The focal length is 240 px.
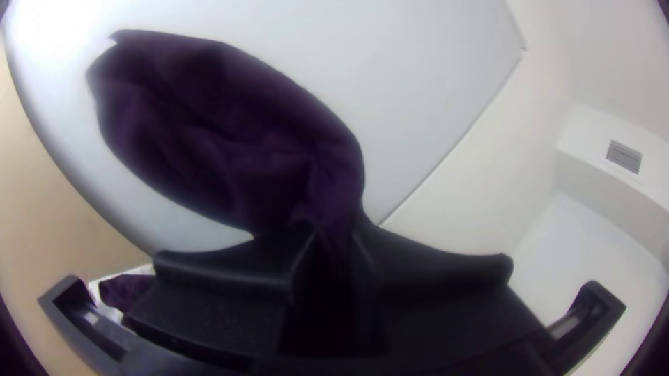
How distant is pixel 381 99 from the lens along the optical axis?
0.54 meters

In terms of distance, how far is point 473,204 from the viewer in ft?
2.43

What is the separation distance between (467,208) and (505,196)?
25.4 cm

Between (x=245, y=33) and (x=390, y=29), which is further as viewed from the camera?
(x=390, y=29)

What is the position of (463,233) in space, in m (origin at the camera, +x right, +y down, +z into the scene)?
(0.489, 0.282, 0.786)

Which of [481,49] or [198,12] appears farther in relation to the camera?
[481,49]

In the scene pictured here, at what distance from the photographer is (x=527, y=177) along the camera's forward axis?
82.4 centimetres

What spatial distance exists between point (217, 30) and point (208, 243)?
19.36 inches

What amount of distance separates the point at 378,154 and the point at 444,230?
402 millimetres

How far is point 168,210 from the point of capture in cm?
45.9

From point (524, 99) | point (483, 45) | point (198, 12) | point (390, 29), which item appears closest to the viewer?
point (198, 12)

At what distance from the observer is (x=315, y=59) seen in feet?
1.52

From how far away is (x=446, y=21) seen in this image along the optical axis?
509 millimetres

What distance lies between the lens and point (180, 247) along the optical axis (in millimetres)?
493

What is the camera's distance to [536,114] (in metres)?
0.72

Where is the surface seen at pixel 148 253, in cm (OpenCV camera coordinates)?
(-50.3, 25.4, 46.0)

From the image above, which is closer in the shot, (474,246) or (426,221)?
(426,221)

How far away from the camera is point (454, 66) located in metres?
0.56

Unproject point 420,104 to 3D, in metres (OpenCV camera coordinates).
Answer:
(0.217, -0.139, 0.570)

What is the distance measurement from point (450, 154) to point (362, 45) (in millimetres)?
393

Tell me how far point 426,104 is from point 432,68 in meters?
0.10

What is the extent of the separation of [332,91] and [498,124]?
0.57 meters

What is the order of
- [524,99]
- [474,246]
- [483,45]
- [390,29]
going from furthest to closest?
[474,246], [524,99], [483,45], [390,29]
